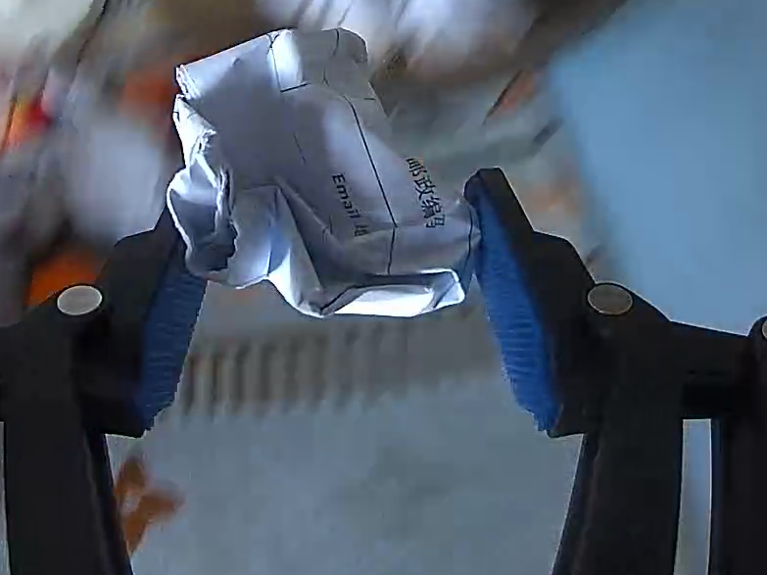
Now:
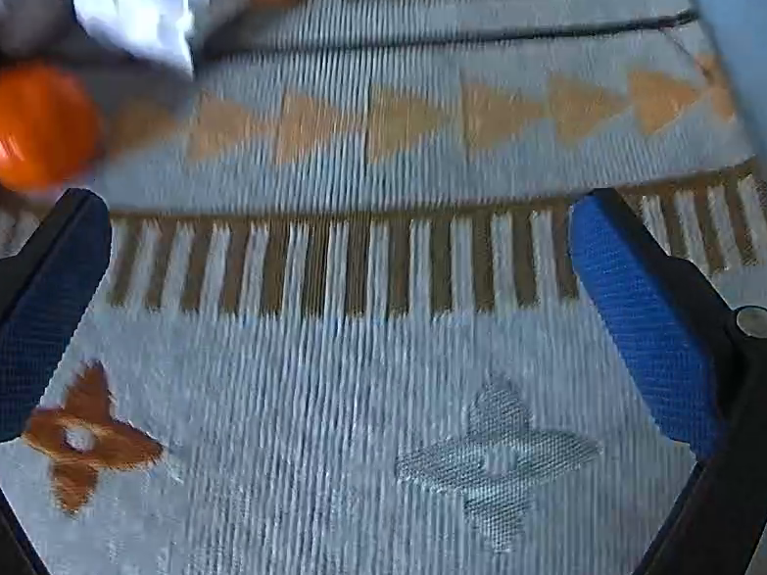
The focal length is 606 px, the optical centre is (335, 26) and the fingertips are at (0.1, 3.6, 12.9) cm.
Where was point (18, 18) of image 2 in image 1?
[38, 214]
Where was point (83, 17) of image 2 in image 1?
[85, 209]
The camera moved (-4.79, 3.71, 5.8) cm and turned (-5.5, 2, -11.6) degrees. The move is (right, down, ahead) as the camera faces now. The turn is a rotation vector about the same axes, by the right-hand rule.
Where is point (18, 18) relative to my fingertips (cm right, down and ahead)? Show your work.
Match in image 1: (38, 214)
Lens distortion: too large to triangulate
Estimated depth ≈ 18.6 cm
Right of the camera ≈ -10.8 cm
Down from the camera ≈ -0.3 cm
Offset = (right, down, depth) − fingertips = (-10.8, -0.3, 18.6) − (0.1, 3.6, 12.9) = (-10.9, -3.9, 5.7) cm
Between the fingers? no
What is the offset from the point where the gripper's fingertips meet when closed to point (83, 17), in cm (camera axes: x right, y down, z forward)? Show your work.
Match in image 1: (85, 209)
Lens distortion: too large to triangulate
Estimated depth ≈ 17.7 cm
Right of the camera ≈ -7.8 cm
Down from the camera ≈ -0.3 cm
Offset = (right, down, depth) − fingertips = (-7.8, -0.3, 17.7) − (0.1, 3.6, 12.9) = (-7.9, -3.9, 4.8) cm
Between the fingers? no
